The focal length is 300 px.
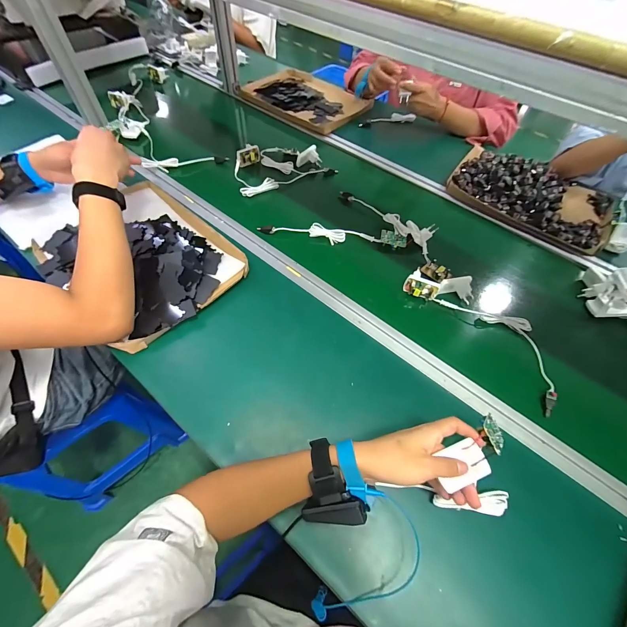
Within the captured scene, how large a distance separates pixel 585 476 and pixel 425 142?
0.93m

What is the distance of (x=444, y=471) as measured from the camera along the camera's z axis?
0.31m

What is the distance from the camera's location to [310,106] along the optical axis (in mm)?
966

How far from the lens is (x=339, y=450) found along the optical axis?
324mm

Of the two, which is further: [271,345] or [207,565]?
[271,345]

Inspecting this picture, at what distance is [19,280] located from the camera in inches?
14.80

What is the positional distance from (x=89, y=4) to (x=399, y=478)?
167.9cm

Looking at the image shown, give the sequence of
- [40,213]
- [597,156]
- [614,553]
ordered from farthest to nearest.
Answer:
[597,156]
[40,213]
[614,553]

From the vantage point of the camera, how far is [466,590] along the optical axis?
14.03 inches

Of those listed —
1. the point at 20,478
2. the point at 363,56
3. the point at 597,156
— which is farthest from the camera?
the point at 363,56

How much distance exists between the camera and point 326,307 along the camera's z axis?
0.54 metres

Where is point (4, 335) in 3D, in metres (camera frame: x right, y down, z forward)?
(-0.372, 0.027, 0.360)

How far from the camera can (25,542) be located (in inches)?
37.59

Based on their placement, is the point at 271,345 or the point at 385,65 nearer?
the point at 271,345

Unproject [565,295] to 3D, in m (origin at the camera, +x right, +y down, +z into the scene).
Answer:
(0.532, -0.037, 0.632)

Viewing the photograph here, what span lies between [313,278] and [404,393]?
264mm

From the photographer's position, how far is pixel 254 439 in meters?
0.42

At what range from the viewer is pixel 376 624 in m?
0.32

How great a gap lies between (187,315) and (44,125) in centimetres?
101.0

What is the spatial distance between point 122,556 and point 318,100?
3.884 ft

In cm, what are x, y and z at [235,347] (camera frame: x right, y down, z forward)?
(-13.0, 5.7, 49.9)

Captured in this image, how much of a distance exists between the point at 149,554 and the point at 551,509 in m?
0.49

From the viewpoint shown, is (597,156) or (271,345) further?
(597,156)
